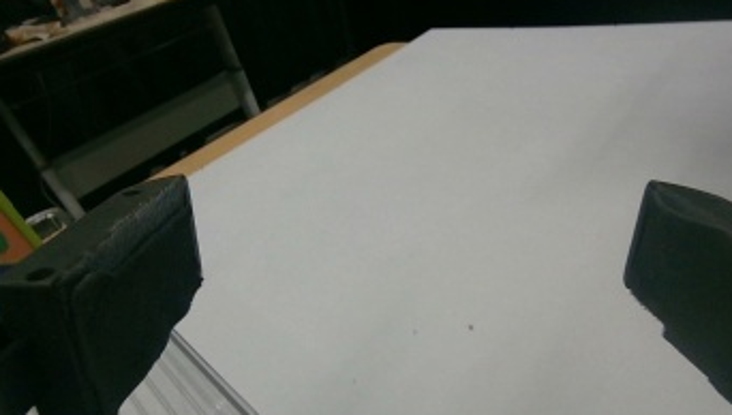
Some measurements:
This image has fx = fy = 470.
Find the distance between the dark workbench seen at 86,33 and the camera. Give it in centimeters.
102.8 cm
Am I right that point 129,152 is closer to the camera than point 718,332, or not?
no
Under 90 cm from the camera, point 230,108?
no
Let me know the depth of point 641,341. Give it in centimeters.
20.1 cm
